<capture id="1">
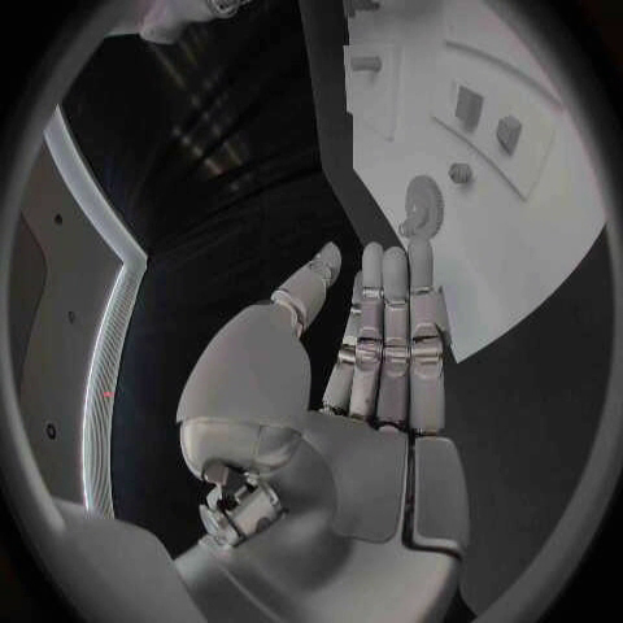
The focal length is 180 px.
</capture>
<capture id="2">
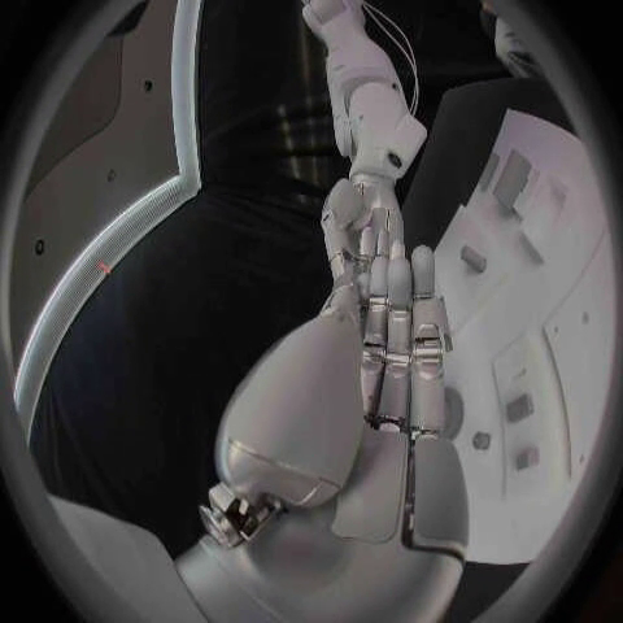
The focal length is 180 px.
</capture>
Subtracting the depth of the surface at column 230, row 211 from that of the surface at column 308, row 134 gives -33.9 centimeters.
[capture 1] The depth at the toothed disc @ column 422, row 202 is 16.0 centimeters.
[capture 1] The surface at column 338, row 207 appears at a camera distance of 108.2 centimeters.
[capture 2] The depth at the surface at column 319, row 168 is 118.7 centimeters.
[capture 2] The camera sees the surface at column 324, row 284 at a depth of 110.0 centimeters.
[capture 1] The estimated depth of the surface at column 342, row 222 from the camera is 101.4 centimeters.
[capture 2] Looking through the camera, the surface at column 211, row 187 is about 153.4 centimeters away.
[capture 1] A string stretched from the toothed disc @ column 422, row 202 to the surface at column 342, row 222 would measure 91.9 centimeters.
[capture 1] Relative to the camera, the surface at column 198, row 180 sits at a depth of 110.2 centimeters.
